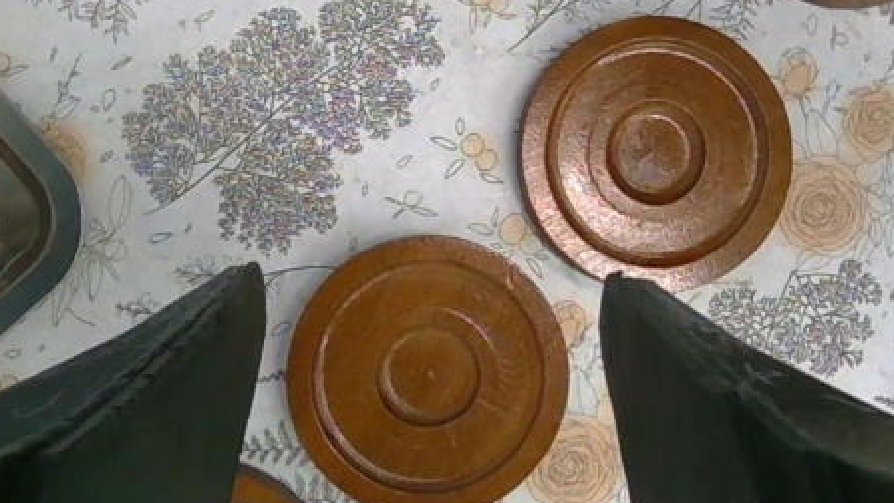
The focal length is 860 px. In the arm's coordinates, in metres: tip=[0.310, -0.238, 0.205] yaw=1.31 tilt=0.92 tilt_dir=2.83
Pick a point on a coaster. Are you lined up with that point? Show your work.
Coaster: at (430, 350)
Spot straight below the gripper: (405, 261)
Error right in the image ~ 0.010 m
Error up in the image ~ -0.035 m
Image right, in the arm's axes = (cos(yaw), sin(yaw)) = (cos(1.31), sin(1.31)) = (0.258, 0.966)
Image up, in the arm's axes = (-sin(yaw), cos(yaw)) = (-0.966, 0.258)
Move = error right * image right + error up * image up = 0.010 * (0.258, 0.966) + (-0.035) * (-0.966, 0.258) = (0.036, 0.001) m
Goal = tip + move = (0.310, -0.238) + (0.036, 0.001) = (0.346, -0.237) m
Length of the move = sqrt(0.036**2 + 0.001**2) = 0.036 m
Lined up (within 0.02 m)? 0.036 >= 0.02, so no
